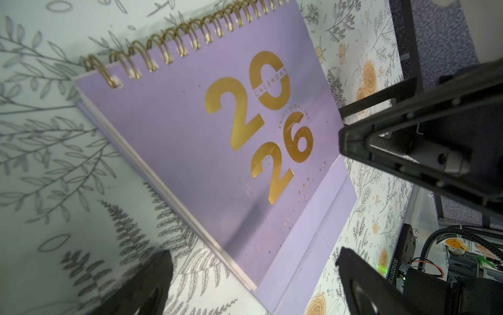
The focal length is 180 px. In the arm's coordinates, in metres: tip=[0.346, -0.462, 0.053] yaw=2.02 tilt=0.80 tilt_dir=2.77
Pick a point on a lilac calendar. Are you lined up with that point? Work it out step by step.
Lilac calendar: pixel (220, 117)
Where the gripper would land if lowered vertically: (231, 241)
Error right in the image ≈ -0.010 m
Error up in the image ≈ 0.073 m
Image right, in the arm's axes = (cos(yaw), sin(yaw)) = (cos(2.02), sin(2.02)) = (-0.434, 0.901)
Image up, in the arm's axes = (-sin(yaw), cos(yaw)) = (-0.901, -0.434)
Move = error right * image right + error up * image up = -0.010 * (-0.434, 0.901) + 0.073 * (-0.901, -0.434) = (-0.061, -0.041) m
Goal = tip + move = (0.346, -0.462) + (-0.061, -0.041) = (0.285, -0.503) m
Length of the move = sqrt((-0.061)^2 + (-0.041)^2) = 0.073 m
Lined up (within 0.02 m)? 0.073 >= 0.02, so no
